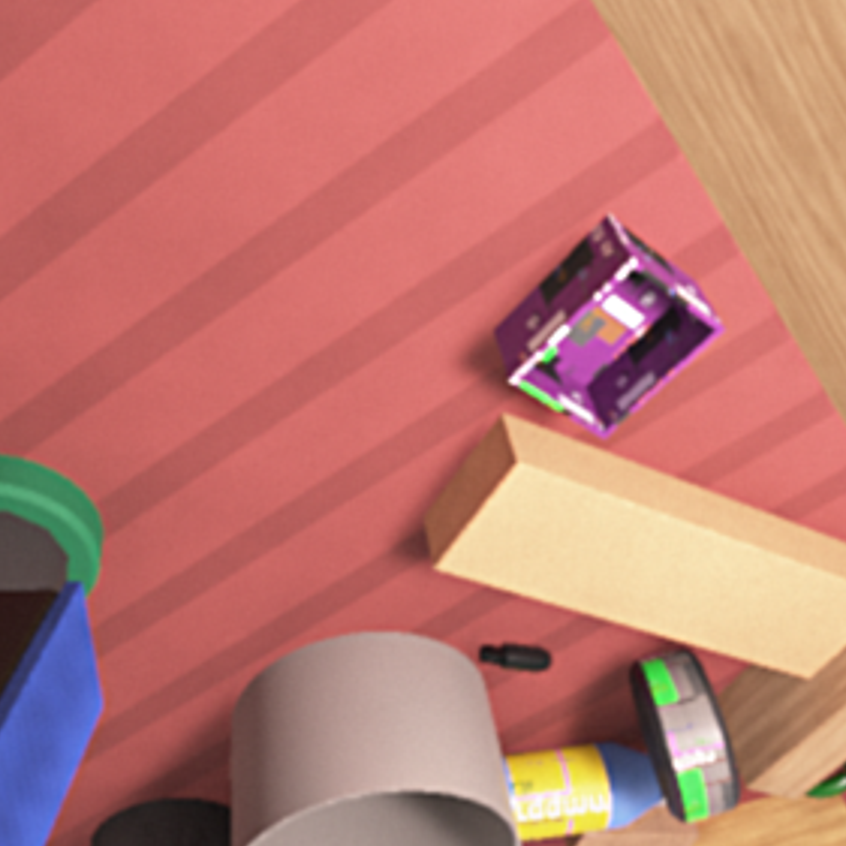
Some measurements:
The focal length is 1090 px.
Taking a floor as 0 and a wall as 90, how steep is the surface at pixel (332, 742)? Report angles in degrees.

90

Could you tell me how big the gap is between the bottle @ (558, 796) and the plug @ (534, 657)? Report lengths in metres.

0.072

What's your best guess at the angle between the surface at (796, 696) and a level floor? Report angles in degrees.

90

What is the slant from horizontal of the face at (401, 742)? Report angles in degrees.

90

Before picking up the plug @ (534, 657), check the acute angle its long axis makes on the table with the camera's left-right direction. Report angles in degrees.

21

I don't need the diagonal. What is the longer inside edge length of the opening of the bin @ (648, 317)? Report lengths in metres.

0.061

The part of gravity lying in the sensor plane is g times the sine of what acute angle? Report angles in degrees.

41

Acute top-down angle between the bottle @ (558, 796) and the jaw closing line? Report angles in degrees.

3

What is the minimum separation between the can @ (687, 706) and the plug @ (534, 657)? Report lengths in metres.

0.042

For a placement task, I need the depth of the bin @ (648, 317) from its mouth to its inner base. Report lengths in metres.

0.031

